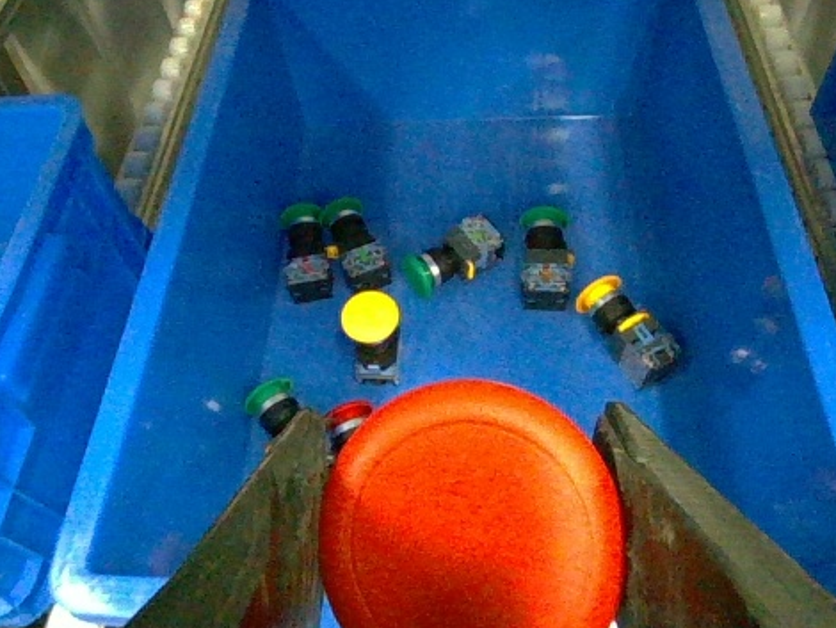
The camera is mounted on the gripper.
the yellow button @ <372, 315> - width:
38 mm
the yellow button @ <372, 315> vs the red button @ <474, 520> closest:
the red button
estimated depth of the crate @ <312, 118>:
677 mm
